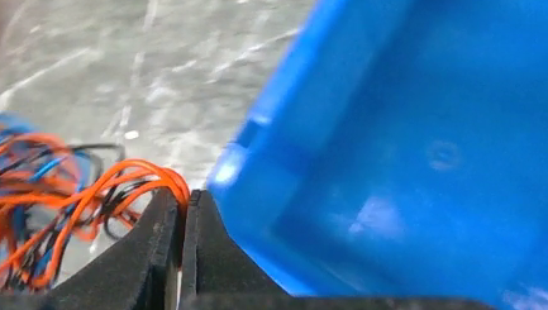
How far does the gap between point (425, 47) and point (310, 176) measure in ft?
0.340

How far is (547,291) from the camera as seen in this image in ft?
0.850

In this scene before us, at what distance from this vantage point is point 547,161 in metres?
0.317

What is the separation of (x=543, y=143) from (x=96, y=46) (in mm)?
300

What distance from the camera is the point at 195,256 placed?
0.094 meters

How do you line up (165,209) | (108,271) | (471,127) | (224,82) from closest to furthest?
(108,271)
(165,209)
(471,127)
(224,82)

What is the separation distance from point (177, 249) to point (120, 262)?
0.016 metres

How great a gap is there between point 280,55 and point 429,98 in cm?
9.7

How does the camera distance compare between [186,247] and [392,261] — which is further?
[392,261]

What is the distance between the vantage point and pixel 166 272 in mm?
87

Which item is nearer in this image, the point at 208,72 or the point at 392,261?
the point at 392,261

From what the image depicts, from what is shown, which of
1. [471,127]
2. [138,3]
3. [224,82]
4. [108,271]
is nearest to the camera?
[108,271]

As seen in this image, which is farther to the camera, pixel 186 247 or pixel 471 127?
pixel 471 127

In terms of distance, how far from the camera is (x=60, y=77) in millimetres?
403

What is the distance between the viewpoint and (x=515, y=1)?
33.1cm

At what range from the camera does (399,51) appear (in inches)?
13.49

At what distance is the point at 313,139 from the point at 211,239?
221 mm

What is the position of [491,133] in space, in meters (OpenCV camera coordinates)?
(0.121, -0.013, 0.325)

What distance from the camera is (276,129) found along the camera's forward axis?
252 millimetres

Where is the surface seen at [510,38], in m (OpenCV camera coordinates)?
(0.134, -0.067, 0.329)

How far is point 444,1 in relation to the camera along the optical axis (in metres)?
0.340

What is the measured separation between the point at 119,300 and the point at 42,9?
40.4cm

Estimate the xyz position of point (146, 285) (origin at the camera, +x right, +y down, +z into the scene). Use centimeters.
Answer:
(-1.9, 1.9, 7.9)
